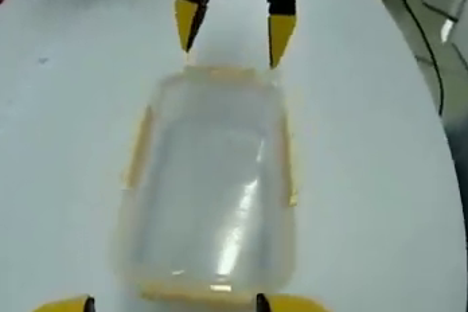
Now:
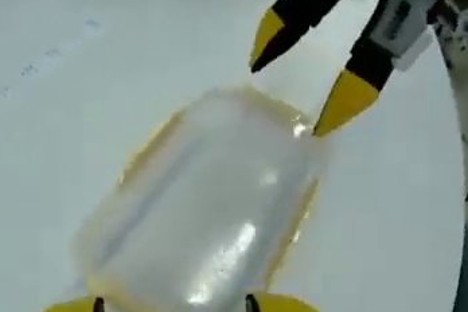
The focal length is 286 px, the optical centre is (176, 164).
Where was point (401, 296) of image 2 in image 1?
[407, 198]
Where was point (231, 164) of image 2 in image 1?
[215, 137]
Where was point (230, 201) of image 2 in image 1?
[226, 167]
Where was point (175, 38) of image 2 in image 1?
[124, 47]
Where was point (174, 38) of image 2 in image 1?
[123, 48]
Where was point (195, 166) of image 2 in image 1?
[184, 149]
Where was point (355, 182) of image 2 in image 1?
[327, 116]
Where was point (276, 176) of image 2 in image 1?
[257, 134]
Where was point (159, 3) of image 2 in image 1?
[97, 22]
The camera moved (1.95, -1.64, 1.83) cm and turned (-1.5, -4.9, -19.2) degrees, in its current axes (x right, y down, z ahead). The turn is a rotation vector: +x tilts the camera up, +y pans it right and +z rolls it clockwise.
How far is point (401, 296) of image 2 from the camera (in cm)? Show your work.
In image 1: (407, 198)
Lens distortion: too large to triangulate
Depth by eye ≈ 18.7 cm
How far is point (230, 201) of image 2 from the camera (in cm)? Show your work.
In image 1: (226, 167)
Lens distortion: small
Without the rotation = (226, 167) rotated by (1.5, 4.9, 19.2) degrees = (249, 180)
Shift in y = 180 − 201 = -21 px
Pixels from centre = 180 − 164 = 16 px
Depth = (focal length × move down − pixels from centre × move ahead) ÷ shift = (286 × (-1.64) − 16 × 1.83) ÷ (-21) = (-469.04 − 29.28) ÷ (-21) = -498.32 ÷ (-21) = 23.7 cm
